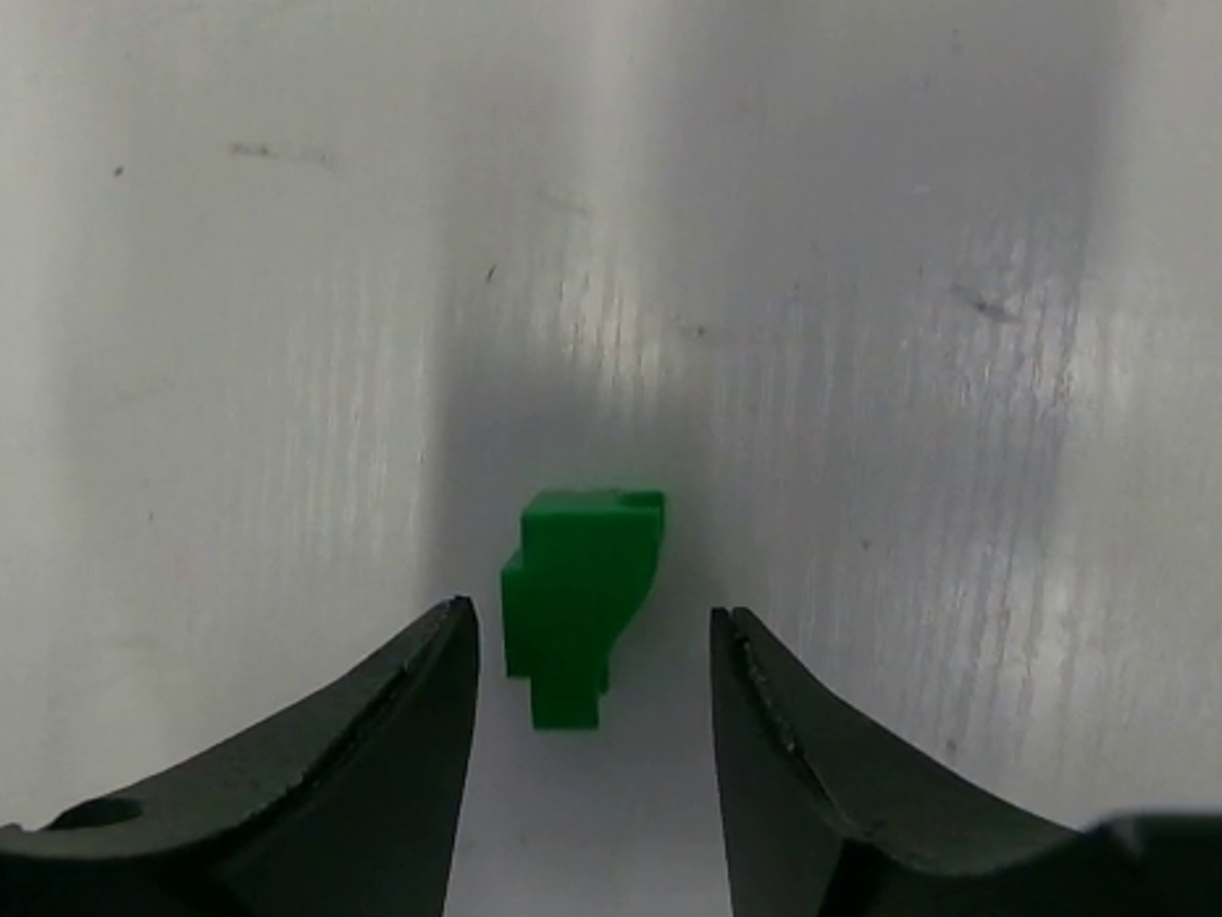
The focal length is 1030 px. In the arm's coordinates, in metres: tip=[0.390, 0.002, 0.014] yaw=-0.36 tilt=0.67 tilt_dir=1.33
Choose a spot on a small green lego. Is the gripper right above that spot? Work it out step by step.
Small green lego: pixel (579, 574)
Where the gripper would land: (591, 630)
Error right in the picture ≈ -0.001 m
Error up in the picture ≈ 0.011 m
Picture right, in the arm's axes = (cos(yaw), sin(yaw)) = (cos(-0.36), sin(-0.36)) = (0.936, -0.352)
Picture up, in the arm's axes = (-sin(yaw), cos(yaw)) = (0.352, 0.936)
Move = error right · picture right + error up · picture up = -0.001 · (0.936, -0.352) + 0.011 · (0.352, 0.936) = (0.003, 0.011) m
New position = tip + move = (0.390, 0.002) + (0.003, 0.011) = (0.393, 0.013) m
Length of the move = √(0.003² + 0.011²) = 0.011 m
Lined up (within 0.02 m)? 0.011 < 0.02, so yes
